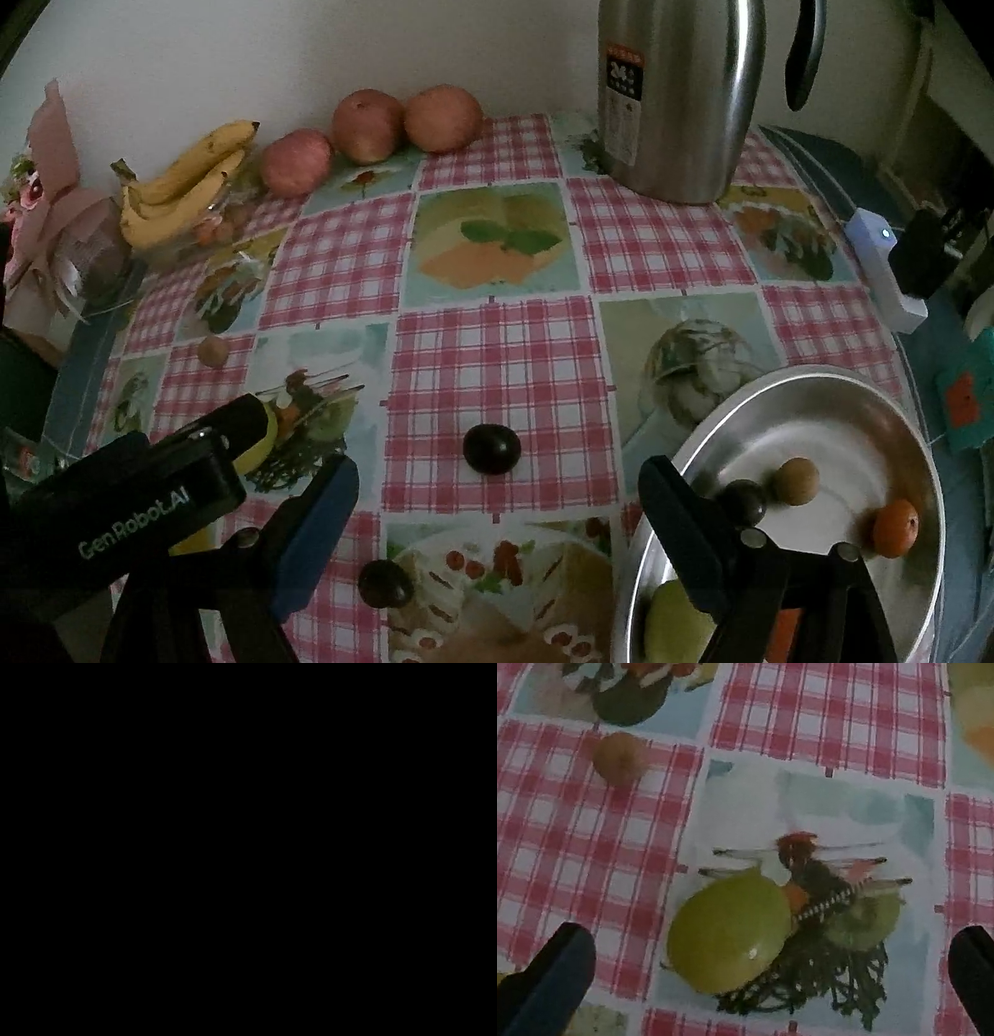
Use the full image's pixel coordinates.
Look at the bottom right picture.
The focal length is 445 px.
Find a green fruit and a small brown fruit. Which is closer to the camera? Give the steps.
Green fruit: pixel (729, 933), depth ≈ 15.0 cm
Small brown fruit: pixel (618, 758), depth ≈ 19.3 cm
Depths: 15.0 < 19.3
Answer: green fruit
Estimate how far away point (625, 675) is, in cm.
23.4
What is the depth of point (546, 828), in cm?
19.6
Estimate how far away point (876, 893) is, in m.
0.192
